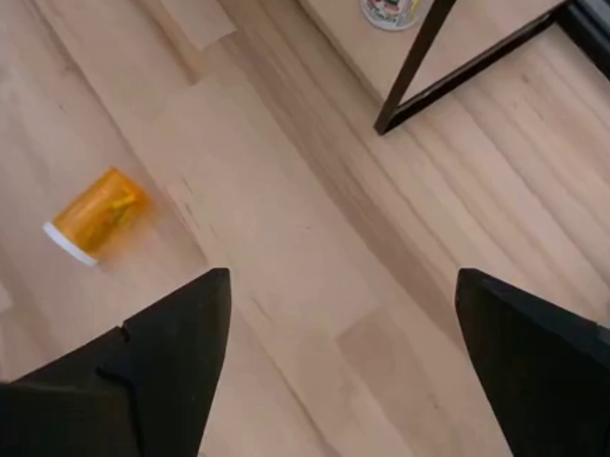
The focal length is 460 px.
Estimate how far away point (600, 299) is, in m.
0.37
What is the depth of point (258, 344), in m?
0.35
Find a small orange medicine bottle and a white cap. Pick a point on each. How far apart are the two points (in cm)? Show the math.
Small orange medicine bottle: pixel (103, 210), depth ≈ 33.4 cm
White cap: pixel (55, 234), depth ≈ 31.7 cm
Offset in the image plane ≈ 3.1 cm
Depth offset = 33.4 - 31.7 = 1.7 cm
Straight-line distance = √(offset in the image plane² + depth offset²) = √(3.1² + 1.7²) = 3.5 cm
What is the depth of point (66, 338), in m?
0.34
